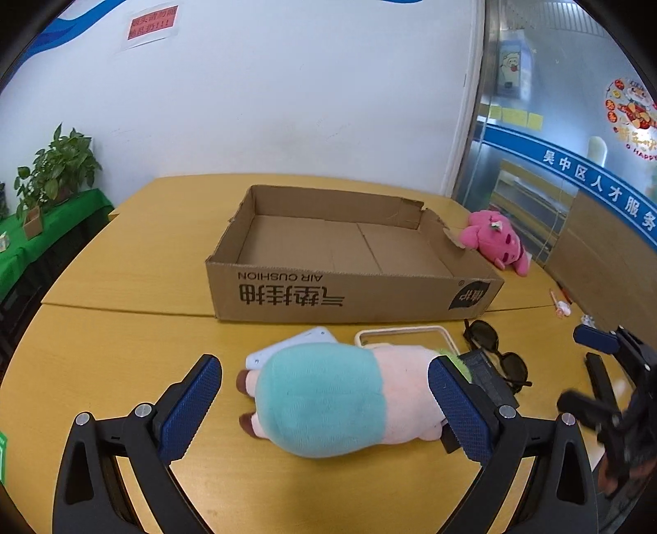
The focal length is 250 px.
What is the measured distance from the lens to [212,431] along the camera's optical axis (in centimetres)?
20.1

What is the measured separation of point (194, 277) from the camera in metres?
0.38

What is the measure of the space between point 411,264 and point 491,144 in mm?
912

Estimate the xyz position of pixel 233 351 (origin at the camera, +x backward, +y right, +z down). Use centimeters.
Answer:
(-28.5, -11.2, 8.2)

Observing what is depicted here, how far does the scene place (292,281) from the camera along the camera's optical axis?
0.29 meters

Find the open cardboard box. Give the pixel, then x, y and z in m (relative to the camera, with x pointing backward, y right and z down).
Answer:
(352, 263), at (-0.464, 0.051, -0.038)

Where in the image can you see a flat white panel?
(287, 344)

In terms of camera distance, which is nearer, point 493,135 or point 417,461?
point 417,461

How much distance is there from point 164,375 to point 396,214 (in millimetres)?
589

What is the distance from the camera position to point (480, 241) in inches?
23.33

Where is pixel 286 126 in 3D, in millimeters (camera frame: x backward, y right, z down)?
(-833, -150, -605)

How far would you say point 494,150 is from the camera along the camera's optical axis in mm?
839

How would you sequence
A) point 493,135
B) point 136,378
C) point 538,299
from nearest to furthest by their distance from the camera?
point 136,378
point 538,299
point 493,135

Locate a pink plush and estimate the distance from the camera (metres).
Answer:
(492, 242), 0.551 metres

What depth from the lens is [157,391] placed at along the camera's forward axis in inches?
8.57

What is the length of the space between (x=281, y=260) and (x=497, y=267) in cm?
56.5

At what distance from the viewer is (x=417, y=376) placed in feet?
0.57

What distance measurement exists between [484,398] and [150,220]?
71.5 cm

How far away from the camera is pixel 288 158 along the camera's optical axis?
3.002 ft

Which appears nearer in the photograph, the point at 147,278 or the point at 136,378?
the point at 136,378
